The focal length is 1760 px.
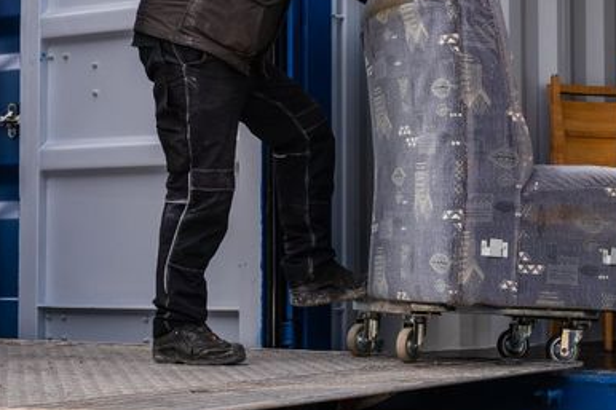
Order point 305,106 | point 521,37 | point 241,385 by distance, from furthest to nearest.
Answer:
point 521,37 → point 305,106 → point 241,385

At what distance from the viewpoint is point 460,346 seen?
21.3 ft

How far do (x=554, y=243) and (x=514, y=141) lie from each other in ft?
1.09

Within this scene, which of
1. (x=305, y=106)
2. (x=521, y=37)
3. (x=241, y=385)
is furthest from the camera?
(x=521, y=37)

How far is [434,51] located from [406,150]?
0.32 meters

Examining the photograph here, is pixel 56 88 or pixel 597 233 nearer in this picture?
pixel 597 233

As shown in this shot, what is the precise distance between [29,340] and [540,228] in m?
2.29

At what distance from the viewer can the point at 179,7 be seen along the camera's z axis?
5.36 meters

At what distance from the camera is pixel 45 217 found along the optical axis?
672cm

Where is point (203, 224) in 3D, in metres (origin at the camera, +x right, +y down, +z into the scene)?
(-0.32, 0.06, 5.35)

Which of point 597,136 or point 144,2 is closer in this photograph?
point 144,2

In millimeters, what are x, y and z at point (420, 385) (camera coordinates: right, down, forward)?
(316, 504, 4943)

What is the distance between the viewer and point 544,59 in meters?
6.97

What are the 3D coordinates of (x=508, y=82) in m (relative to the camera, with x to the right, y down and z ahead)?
(0.60, -0.37, 5.24)

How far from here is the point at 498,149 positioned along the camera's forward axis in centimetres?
518

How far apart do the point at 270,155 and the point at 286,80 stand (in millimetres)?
392

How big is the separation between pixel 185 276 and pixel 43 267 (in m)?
1.52

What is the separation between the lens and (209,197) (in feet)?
17.5

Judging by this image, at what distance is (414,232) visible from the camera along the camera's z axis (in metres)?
5.26

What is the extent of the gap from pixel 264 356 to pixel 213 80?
91 cm

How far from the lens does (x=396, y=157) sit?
5350mm

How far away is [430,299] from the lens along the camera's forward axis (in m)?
5.22
